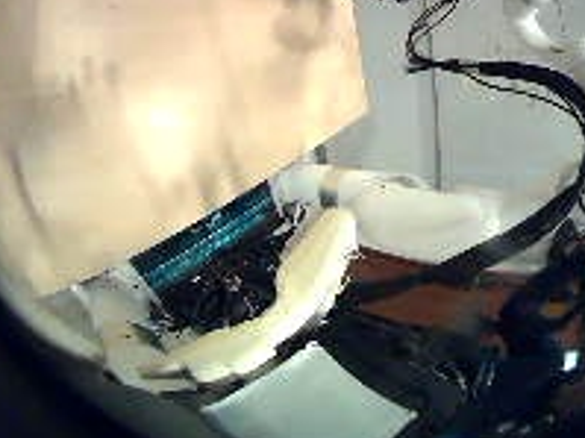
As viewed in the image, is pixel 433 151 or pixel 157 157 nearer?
pixel 157 157

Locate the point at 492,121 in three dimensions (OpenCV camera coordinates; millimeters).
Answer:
(958, -335, 754)

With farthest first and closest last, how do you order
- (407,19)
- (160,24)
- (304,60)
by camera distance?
1. (407,19)
2. (304,60)
3. (160,24)

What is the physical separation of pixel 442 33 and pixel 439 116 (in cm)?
43.3

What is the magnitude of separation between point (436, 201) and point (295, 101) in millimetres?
346

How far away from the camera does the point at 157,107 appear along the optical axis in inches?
10.74

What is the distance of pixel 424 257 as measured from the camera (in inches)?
12.17

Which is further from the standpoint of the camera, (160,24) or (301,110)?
(301,110)

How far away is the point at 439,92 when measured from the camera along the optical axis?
820 mm

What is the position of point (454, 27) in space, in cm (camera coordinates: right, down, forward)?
(72.2, -74.4, 54.9)

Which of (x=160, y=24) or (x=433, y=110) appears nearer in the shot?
(x=160, y=24)

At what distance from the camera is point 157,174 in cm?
31.5

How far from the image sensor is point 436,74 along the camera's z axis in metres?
0.766

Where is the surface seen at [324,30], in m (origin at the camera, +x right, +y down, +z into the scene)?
(0.067, -0.458, 0.418)

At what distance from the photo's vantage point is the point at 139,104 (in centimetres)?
25.6

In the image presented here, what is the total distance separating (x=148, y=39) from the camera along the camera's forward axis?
21.6cm

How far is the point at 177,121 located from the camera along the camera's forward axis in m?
0.302

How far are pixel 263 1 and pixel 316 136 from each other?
337mm

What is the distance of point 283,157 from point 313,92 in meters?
0.174

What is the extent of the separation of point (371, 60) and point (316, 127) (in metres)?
0.791

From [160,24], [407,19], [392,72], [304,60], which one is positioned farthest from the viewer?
[392,72]

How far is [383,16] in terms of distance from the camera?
2.301ft

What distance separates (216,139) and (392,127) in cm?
108.9
